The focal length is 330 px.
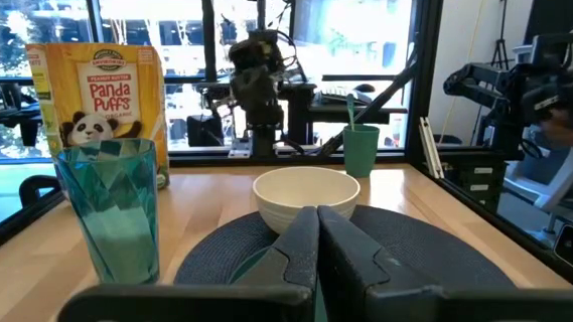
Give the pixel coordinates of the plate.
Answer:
(252, 261)

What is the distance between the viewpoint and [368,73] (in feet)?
11.580

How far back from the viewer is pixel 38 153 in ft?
10.926

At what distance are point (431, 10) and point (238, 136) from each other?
21.97 inches

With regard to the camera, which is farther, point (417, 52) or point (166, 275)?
point (417, 52)

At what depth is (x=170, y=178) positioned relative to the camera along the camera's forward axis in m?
0.682

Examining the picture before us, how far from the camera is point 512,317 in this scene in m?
0.036

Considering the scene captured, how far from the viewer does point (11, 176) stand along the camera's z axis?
3.046 m

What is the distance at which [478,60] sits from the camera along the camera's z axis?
3.202 meters

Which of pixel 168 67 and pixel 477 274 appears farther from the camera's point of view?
pixel 168 67

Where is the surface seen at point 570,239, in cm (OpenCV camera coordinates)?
(35.1, 9.8, 40.1)

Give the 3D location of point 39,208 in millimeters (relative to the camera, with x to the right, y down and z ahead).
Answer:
(-406, 79, 527)

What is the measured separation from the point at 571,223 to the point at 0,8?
4.316 metres

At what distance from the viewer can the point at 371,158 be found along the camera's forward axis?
688mm

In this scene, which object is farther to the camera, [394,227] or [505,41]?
[505,41]

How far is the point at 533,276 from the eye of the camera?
38.4 cm

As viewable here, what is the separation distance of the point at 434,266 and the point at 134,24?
11.843 ft

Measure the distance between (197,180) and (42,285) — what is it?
34.3 centimetres
